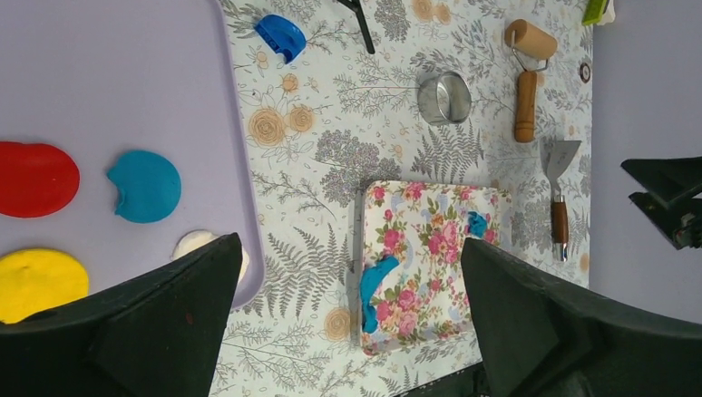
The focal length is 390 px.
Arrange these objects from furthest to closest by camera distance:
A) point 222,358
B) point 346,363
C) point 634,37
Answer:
point 634,37, point 346,363, point 222,358

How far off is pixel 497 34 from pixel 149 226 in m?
0.575

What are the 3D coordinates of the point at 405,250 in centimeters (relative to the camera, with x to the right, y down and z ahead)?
(7.2, 6.8, 51.0)

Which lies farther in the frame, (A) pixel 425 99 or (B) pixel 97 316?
(A) pixel 425 99

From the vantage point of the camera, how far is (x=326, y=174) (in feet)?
1.454

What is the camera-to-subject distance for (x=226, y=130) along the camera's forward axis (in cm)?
37.7

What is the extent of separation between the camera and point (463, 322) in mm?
582

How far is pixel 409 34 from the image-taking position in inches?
20.14

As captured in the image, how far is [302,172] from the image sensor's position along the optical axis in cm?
42.6

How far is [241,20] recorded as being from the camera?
385 mm

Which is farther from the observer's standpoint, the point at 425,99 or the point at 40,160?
the point at 425,99

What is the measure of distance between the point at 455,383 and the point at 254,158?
1.458 feet

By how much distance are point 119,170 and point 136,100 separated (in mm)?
63

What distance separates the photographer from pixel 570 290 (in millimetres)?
90

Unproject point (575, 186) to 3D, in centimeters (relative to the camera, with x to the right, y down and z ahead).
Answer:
(45.3, -2.5, 77.4)

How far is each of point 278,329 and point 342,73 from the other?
0.966ft

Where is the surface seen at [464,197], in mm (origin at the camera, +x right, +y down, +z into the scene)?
(169, -2, 576)

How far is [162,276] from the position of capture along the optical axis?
99mm

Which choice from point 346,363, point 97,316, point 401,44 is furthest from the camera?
point 401,44

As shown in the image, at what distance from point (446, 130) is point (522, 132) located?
166 millimetres

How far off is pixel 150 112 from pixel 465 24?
1.503ft

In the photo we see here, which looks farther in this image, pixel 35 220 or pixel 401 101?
pixel 401 101

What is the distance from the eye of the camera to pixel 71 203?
0.307m
